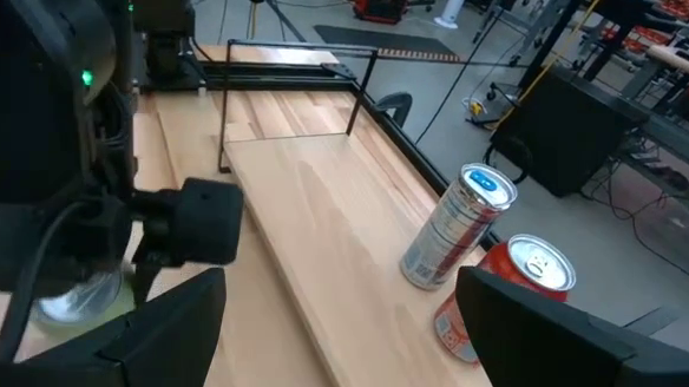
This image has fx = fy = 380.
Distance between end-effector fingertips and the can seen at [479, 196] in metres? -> ~0.252 meters
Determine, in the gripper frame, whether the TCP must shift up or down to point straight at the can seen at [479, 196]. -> down
